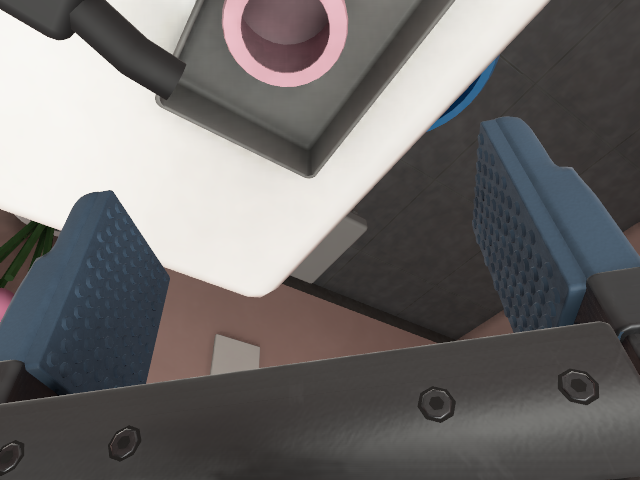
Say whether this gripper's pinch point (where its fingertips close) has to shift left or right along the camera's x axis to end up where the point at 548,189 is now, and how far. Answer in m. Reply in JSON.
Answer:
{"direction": "right", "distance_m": 0.050}

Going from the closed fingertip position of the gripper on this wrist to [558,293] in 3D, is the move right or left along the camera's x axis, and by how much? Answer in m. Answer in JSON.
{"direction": "right", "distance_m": 0.046}

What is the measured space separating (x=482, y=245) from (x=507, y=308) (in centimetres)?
2.0

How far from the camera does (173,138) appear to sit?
326 mm

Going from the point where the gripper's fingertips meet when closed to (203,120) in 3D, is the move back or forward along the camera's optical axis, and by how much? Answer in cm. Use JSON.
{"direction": "forward", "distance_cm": 15.1}

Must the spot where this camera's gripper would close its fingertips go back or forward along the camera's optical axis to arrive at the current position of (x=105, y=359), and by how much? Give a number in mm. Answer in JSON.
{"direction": "back", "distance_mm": 24}

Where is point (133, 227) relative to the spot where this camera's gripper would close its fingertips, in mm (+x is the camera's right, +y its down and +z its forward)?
(-47, 5, -2)

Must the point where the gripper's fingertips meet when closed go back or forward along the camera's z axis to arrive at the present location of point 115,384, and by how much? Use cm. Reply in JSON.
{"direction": "back", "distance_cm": 2.1}

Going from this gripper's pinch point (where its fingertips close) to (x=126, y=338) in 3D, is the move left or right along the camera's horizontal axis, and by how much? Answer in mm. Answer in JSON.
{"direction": "left", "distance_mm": 44}

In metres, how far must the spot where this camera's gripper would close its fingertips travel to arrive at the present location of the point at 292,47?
0.17

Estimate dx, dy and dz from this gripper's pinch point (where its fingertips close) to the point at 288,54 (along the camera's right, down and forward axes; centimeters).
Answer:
(-1.3, -9.7, 13.4)

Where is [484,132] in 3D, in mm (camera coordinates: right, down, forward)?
(39, -26, 110)

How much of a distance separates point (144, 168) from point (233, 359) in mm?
1097

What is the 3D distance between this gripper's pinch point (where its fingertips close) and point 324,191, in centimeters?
23.7

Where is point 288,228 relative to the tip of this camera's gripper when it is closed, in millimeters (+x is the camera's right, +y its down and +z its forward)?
(-22, -1, 262)

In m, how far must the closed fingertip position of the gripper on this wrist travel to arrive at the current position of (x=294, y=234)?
0.27

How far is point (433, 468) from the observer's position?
0.181 feet

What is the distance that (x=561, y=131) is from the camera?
1.35 meters

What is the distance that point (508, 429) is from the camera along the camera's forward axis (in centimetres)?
5.7

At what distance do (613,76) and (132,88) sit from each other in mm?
1337
